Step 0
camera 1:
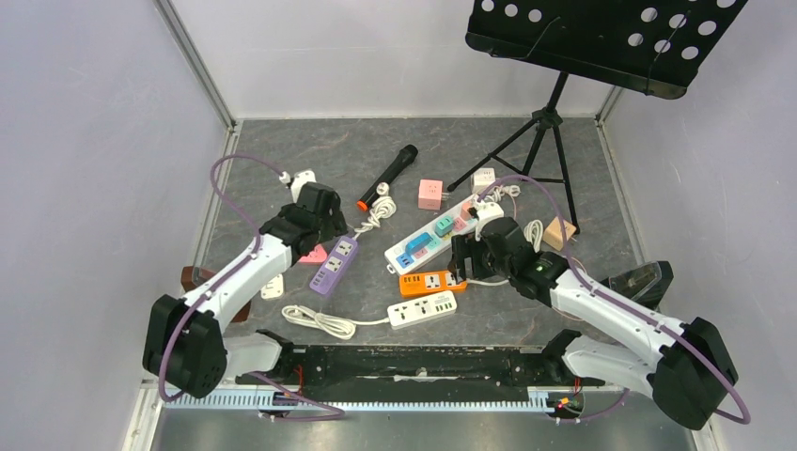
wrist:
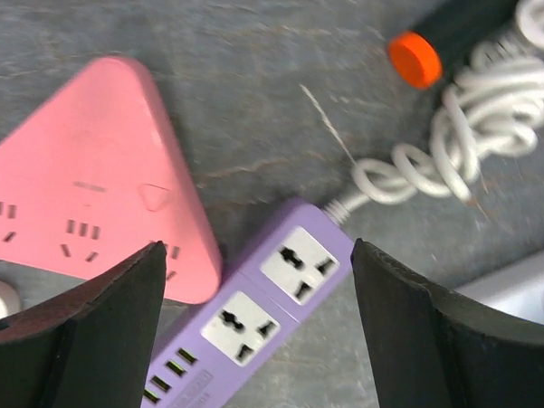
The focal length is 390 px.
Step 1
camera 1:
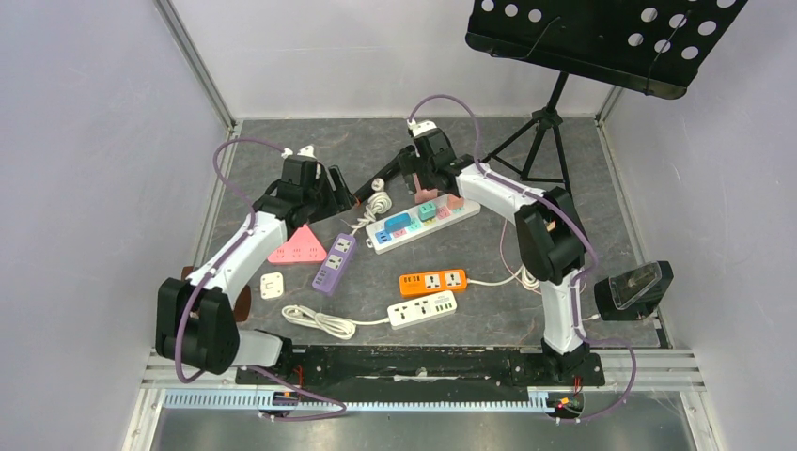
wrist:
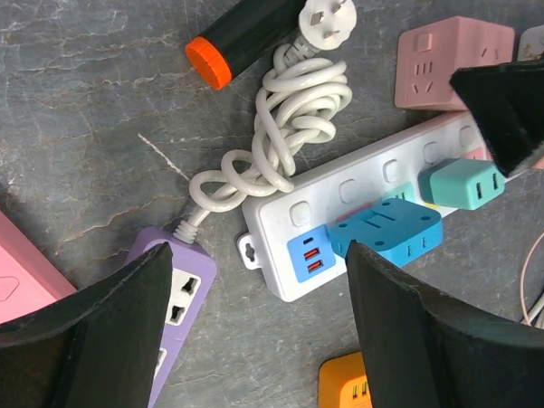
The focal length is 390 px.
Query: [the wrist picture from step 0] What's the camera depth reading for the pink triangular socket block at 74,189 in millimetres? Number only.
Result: 193
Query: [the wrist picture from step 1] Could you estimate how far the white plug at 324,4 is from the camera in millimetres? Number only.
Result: 232
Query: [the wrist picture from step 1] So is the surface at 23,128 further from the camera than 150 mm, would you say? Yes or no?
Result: yes
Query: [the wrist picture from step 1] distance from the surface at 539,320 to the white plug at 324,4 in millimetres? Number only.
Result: 445
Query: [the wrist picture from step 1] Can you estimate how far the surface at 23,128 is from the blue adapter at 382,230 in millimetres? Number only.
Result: 222
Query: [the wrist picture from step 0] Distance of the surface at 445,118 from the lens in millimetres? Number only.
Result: 238
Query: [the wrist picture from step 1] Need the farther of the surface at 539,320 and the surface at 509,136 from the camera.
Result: surface at 539,320
